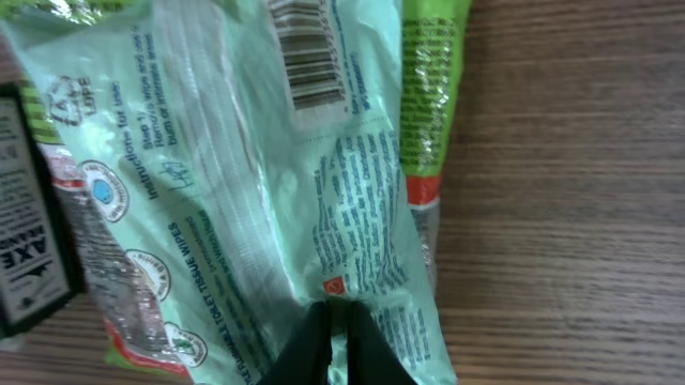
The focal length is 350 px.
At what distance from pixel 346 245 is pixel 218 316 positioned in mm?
36

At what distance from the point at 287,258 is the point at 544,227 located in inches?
3.13

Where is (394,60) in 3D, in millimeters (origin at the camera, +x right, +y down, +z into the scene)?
(13, -30, 80)

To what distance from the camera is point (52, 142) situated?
101 millimetres

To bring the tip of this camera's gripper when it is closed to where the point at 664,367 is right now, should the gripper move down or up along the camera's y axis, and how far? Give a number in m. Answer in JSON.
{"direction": "down", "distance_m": 0.022}

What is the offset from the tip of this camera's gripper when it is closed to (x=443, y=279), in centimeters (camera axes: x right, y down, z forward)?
(3.6, -0.5, 2.4)

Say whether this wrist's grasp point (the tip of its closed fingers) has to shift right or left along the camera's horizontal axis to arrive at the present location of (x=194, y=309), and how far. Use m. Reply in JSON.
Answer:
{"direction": "left", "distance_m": 0.035}

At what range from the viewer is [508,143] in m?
0.101

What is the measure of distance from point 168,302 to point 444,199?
83mm

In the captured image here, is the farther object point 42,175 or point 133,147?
point 42,175

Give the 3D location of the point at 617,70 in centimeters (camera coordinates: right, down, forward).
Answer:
(7.3, -3.2, 9.0)

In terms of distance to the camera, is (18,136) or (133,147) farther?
(18,136)

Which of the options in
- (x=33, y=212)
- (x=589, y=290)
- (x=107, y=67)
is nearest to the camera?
(x=107, y=67)

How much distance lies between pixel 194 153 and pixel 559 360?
13.5 cm

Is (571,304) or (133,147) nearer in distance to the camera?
(133,147)

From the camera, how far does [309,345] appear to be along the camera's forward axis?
6.7 cm

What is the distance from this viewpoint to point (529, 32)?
0.301 ft

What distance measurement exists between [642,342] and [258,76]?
14.2cm

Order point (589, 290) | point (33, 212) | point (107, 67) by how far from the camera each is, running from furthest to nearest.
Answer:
point (33, 212)
point (589, 290)
point (107, 67)

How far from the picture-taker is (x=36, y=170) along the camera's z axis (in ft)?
0.439

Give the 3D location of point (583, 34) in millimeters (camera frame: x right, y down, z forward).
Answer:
(64, -41, 89)

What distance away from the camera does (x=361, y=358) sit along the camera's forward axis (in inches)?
2.50

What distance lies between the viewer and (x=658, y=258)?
0.102m

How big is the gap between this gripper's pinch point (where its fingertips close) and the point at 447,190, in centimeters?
5.1

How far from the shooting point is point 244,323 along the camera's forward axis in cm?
8.9

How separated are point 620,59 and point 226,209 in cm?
10.7

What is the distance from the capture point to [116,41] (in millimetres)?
73
